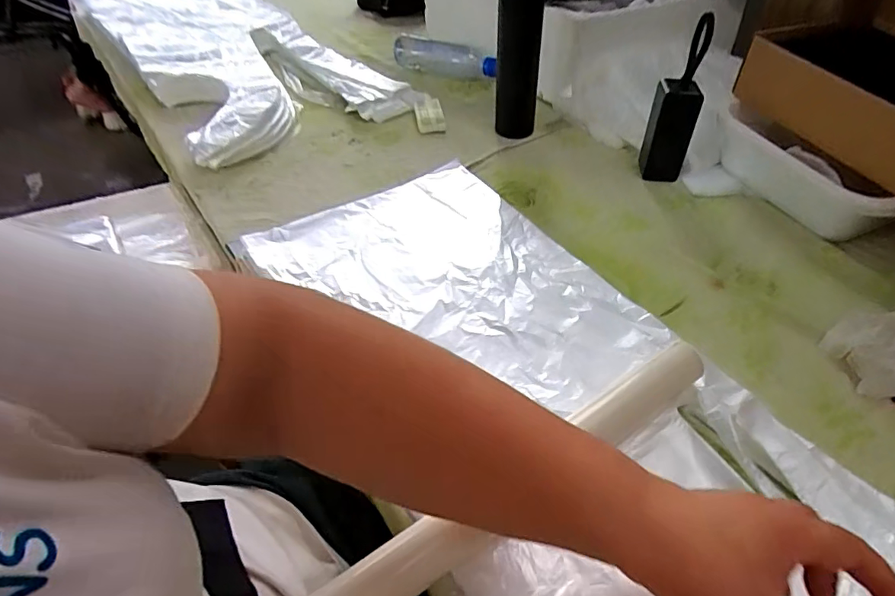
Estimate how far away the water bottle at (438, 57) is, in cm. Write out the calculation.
Endpoints: (393, 49), (496, 68)
Physical size: about 20.0 cm
Apparent size = sqrt((496 - 393)^2 + (68 - 49)^2) = 105 px
Focal length: about 500 px
Distance = focal length * physical size / apparent size = 500 * 20.0 / 105 = 95.2 cm
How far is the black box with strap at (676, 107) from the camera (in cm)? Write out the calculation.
Endpoints: (708, 11), (651, 181)
Physical size: about 24.7 cm
Apparent size = sqrt((708 - 651)^2 + (181 - 11)^2) = 179 px
Distance = focal length * physical size / apparent size = 500 * 24.7 / 179 = 69.0 cm
